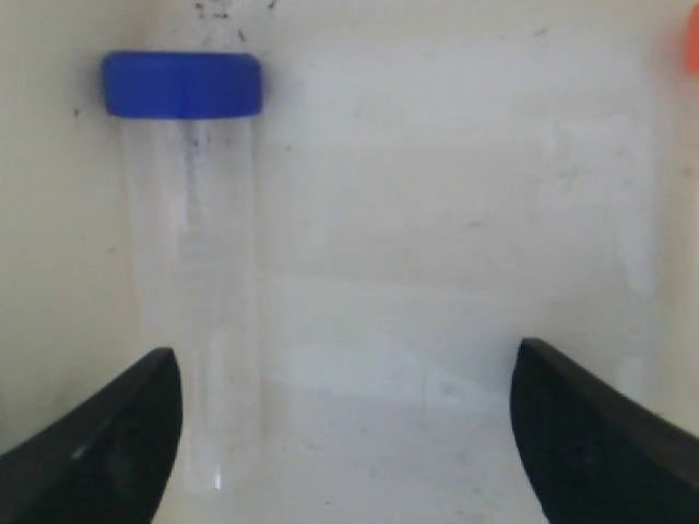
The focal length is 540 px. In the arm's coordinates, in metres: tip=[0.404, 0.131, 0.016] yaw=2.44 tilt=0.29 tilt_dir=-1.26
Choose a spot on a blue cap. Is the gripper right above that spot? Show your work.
Blue cap: at (184, 85)
Where the gripper would land: (366, 341)
Gap right in the picture ~ -0.036 m
Gap up in the picture ~ 0.063 m
Picture right, in the arm's axes = (cos(yaw), sin(yaw)) = (cos(2.44), sin(2.44)) = (-0.764, 0.645)
Picture up, in the arm's axes = (-sin(yaw), cos(yaw)) = (-0.645, -0.764)
Move = gap right * picture right + gap up * picture up = -0.036 * (-0.764, 0.645) + 0.063 * (-0.645, -0.764) = (-0.013, -0.071) m
Target = tip + move = (0.404, 0.131) + (-0.013, -0.071) = (0.391, 0.060) m
Length of the move = sqrt((-0.013)**2 + (-0.071)**2) = 0.072 m
Lined up (within 0.02 m)? 0.072 >= 0.02, so no
